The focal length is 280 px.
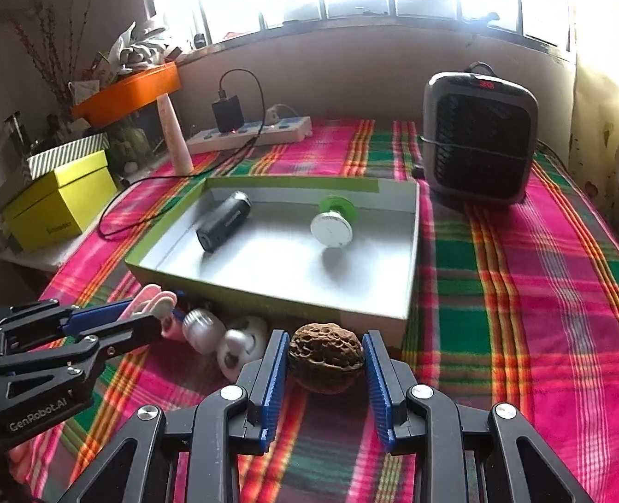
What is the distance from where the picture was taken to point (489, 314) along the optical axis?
6.56 inches

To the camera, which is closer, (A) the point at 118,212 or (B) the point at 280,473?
(B) the point at 280,473

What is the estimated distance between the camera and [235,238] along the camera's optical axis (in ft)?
0.893

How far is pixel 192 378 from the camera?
17.0cm

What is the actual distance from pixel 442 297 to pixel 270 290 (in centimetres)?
13.0

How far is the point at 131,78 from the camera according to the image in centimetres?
40.6

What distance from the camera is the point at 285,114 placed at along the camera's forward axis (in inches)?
19.98

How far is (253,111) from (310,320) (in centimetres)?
57.8

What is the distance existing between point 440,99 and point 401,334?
20.8 centimetres

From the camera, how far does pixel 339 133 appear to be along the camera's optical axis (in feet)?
1.508

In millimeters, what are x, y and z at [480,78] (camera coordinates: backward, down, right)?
(-189, -162, 154)

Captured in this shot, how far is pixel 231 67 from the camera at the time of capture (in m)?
0.533

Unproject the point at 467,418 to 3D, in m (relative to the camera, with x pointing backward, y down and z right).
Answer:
(-0.063, 0.048, 0.046)

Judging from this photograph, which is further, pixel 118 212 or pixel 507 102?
pixel 118 212

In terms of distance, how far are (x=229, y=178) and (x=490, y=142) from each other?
0.897 feet

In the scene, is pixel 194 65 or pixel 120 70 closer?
pixel 120 70

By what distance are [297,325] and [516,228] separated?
22.9cm

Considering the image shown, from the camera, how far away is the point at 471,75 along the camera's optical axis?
0.194m

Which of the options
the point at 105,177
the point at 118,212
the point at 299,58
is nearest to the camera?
the point at 118,212

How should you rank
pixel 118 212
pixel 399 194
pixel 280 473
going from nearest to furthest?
pixel 280 473 < pixel 399 194 < pixel 118 212

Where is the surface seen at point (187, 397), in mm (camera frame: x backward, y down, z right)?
(-159, 96, -83)

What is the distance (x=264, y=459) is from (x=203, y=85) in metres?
0.721

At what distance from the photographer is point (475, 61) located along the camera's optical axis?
0.393 metres
